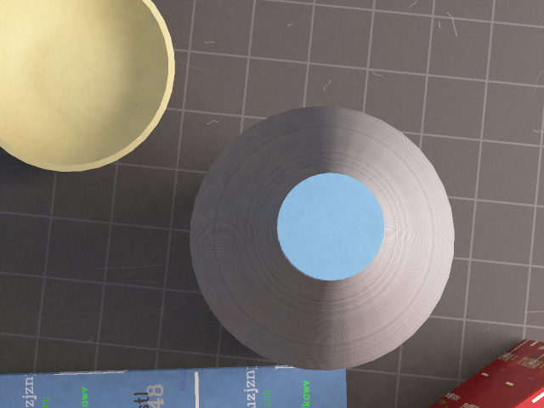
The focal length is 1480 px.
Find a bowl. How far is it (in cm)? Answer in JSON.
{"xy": [81, 79], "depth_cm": 72.6}
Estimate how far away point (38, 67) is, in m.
0.73
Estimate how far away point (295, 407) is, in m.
0.70
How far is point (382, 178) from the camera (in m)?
0.46
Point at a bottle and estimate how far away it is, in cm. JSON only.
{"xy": [321, 238], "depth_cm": 41.3}
